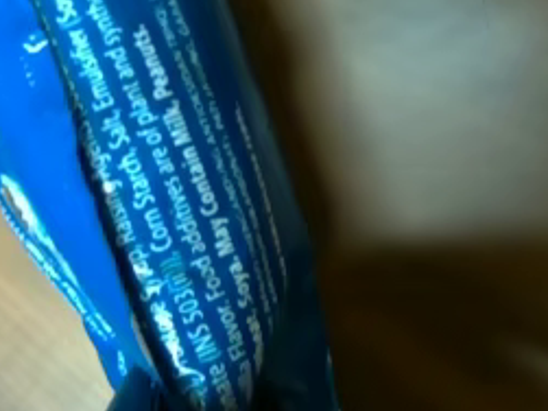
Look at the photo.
depth reading for the spot at (239, 112) (cm) = 9
distance camera to the spot at (544, 134) (cm) = 10
camera proximity the spot at (193, 385) vs the spot at (267, 57) = spot at (193, 385)
camera depth of the spot at (267, 97) (cm) = 11
the spot at (415, 49) camera depth (cm) = 10
the spot at (267, 97) → the spot at (544, 134) length (cm) = 4
the spot at (256, 116) depth (from camera) (cm) = 9
distance between the spot at (239, 112) and the spot at (193, 385) (cm) = 3
